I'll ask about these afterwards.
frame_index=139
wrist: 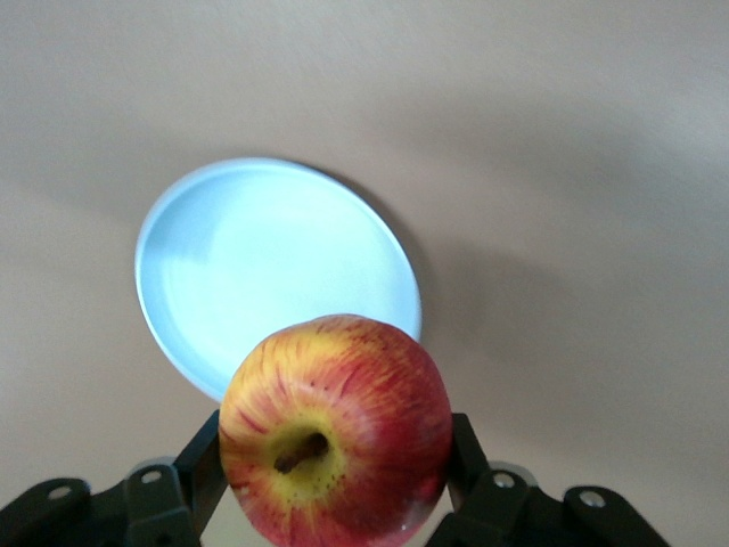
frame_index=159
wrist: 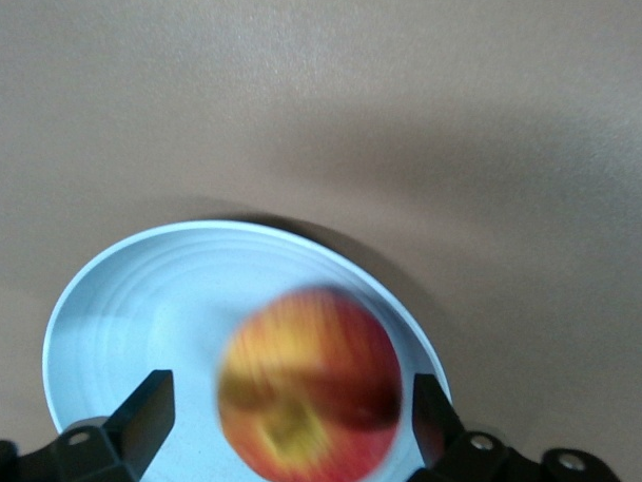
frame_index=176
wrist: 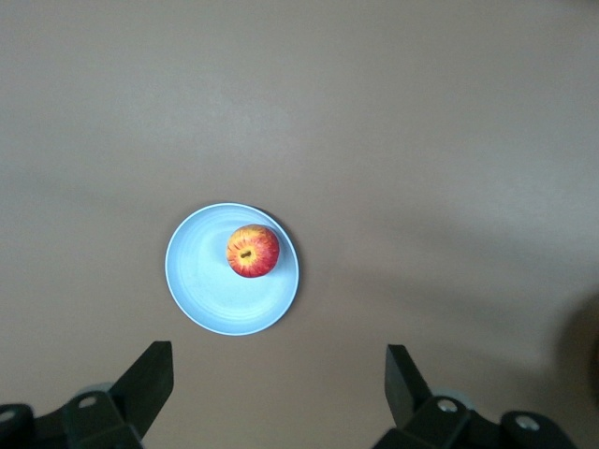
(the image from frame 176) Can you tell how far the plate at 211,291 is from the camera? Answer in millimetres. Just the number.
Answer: 560
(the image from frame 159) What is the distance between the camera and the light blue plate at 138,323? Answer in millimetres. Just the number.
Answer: 208
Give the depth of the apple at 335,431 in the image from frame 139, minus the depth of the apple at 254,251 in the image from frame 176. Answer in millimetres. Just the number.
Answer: -372
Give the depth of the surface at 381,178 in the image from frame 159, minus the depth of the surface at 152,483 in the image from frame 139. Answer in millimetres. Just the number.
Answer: 66
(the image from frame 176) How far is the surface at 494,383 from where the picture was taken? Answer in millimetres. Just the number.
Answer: 542
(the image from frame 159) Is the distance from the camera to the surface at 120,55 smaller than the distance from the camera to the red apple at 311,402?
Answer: No.
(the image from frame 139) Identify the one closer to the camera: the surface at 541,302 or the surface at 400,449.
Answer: surface at 400,449
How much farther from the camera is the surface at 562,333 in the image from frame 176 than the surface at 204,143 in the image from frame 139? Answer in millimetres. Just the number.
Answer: 235
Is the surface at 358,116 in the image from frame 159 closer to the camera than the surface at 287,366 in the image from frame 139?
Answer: No.
